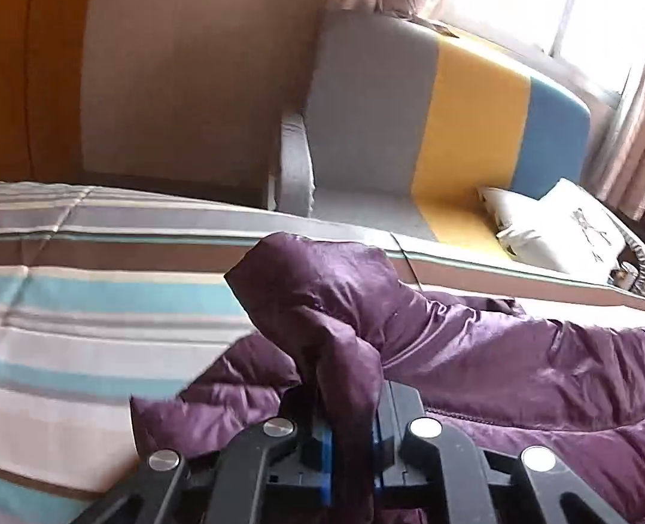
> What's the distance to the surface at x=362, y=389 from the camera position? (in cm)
It's roughly 9.1 cm from the lens.
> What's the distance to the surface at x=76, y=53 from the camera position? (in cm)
It's roughly 101.7 cm from the lens.
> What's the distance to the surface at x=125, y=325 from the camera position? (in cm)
It's roughly 28.5 cm from the lens.
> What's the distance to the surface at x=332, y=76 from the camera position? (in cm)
It's roughly 95.7 cm from the lens.
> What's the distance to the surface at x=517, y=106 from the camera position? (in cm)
It's roughly 104.2 cm from the lens.
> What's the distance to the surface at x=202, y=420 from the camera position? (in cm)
It's roughly 19.2 cm from the lens.
